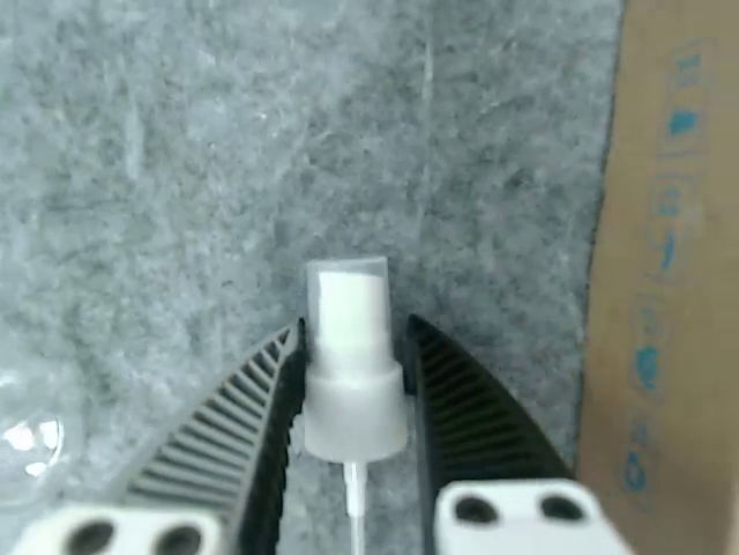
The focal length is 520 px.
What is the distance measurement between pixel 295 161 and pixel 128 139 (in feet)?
0.15

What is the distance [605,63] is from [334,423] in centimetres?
11.6

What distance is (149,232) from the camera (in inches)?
5.68

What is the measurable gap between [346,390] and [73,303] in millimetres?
84

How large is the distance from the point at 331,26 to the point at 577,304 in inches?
3.97

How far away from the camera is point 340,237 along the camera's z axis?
145 mm

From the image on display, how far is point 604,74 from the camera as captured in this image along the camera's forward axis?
0.450 ft

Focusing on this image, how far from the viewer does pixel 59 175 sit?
141 millimetres

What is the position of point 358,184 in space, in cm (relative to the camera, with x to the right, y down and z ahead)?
(-0.2, -2.7, 14.2)

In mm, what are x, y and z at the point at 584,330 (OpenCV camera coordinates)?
(63, 14, 150)

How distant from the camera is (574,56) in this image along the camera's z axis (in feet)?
0.45

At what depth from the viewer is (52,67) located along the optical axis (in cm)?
13.7

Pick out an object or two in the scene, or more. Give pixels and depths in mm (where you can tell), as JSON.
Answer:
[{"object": "cardboard box", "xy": [665, 289]}, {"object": "grey felt mat", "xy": [174, 139], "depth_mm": 140}]

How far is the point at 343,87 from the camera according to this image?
13.7cm

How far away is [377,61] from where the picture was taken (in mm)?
136
